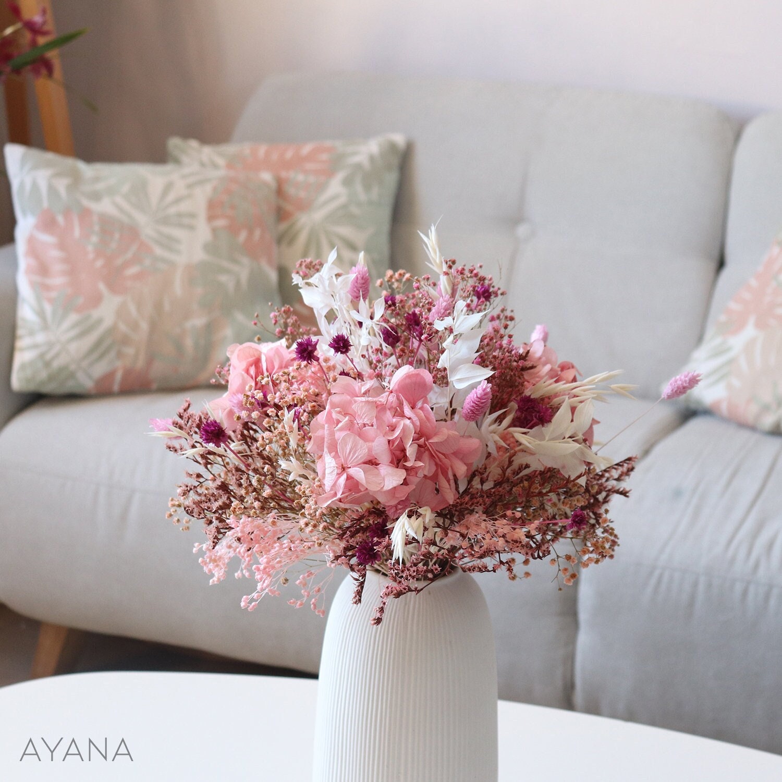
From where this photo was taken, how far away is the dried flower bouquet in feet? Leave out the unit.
3.4
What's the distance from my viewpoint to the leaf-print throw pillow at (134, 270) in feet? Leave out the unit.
6.3
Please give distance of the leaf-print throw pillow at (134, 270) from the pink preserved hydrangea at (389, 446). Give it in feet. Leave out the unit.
3.2
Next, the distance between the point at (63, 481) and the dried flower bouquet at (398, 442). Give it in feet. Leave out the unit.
2.8
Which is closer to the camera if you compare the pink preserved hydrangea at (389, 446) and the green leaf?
pink preserved hydrangea
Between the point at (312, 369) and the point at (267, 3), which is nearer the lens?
point at (312, 369)
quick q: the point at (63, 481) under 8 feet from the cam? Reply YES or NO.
YES
